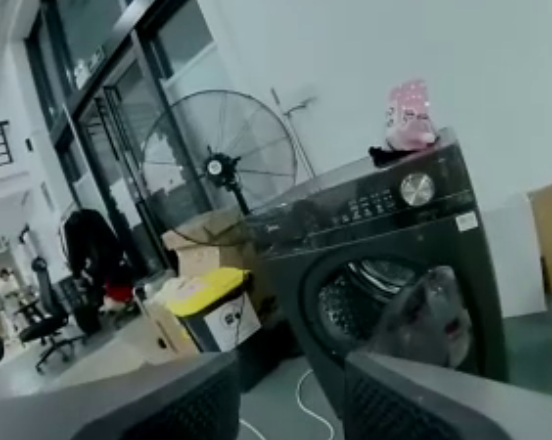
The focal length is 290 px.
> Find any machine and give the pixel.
[386, 249]
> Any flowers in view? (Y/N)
N
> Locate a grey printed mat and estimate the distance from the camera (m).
There isn't a grey printed mat in this view.
